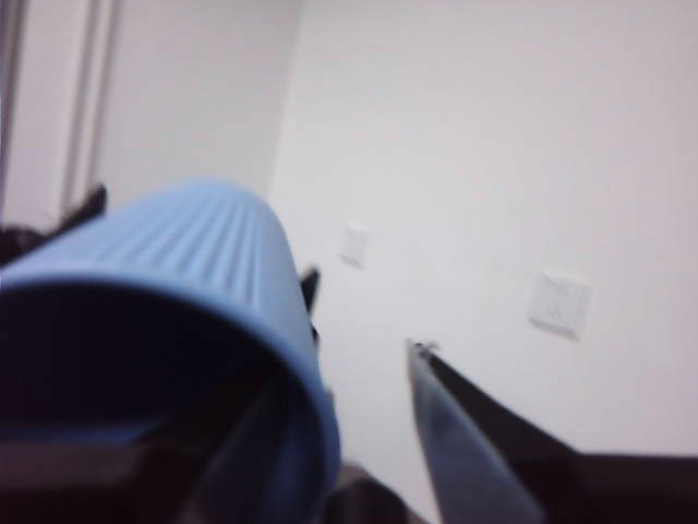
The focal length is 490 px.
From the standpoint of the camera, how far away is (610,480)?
56 millimetres

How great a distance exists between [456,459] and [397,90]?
3.781ft

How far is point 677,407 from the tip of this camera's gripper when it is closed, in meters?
0.740

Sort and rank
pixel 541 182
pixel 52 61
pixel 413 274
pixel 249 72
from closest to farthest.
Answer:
pixel 541 182 < pixel 413 274 < pixel 52 61 < pixel 249 72

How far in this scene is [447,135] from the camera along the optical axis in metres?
1.041

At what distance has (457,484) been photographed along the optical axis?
0.315ft

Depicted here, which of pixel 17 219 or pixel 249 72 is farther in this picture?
pixel 249 72

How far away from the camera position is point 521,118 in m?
0.918

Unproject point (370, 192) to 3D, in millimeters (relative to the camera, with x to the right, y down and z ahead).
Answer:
(31, -166, 1201)

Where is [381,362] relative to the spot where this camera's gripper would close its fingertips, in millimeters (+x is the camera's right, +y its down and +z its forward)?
(54, 208, 987)

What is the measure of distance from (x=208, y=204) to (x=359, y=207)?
109.2cm

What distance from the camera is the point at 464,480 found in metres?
0.093

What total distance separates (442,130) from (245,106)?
65.6cm

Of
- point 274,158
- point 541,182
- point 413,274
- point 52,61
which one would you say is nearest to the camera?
point 541,182

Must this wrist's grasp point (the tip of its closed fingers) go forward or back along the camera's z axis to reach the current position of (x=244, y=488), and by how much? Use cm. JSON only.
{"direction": "back", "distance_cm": 4.2}

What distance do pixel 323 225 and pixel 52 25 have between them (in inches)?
31.70

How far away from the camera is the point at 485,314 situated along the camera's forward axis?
0.936m

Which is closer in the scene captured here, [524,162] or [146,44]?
[524,162]

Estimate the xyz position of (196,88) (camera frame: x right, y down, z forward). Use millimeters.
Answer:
(-439, -469, 1350)

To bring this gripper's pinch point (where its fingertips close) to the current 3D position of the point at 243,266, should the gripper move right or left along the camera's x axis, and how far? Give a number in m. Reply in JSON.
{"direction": "left", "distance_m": 0.023}

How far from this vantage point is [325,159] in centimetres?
134.0

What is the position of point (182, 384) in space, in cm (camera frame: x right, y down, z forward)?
(-5.5, 3.9, 15.6)

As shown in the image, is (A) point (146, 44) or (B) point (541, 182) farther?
(A) point (146, 44)

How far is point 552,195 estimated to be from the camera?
0.861 metres

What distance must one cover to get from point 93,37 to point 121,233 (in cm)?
136.7

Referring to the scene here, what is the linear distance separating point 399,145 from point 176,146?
24.84 inches

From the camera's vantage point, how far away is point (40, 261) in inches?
3.12
